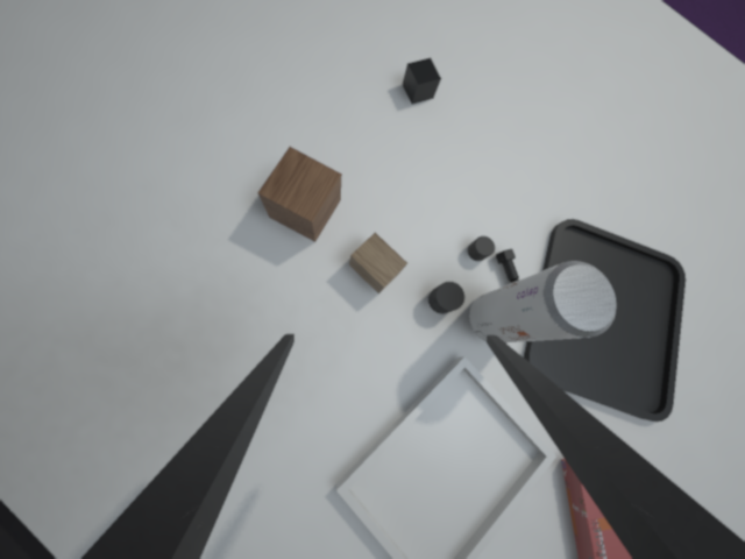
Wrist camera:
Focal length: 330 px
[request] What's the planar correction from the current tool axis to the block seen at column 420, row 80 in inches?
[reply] right 1.9 inches; up 6.9 inches
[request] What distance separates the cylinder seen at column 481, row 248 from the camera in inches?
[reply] 13.5 inches
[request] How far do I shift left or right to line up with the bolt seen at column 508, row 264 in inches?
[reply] right 5.5 inches
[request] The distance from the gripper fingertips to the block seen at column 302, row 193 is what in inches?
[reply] 7.8 inches
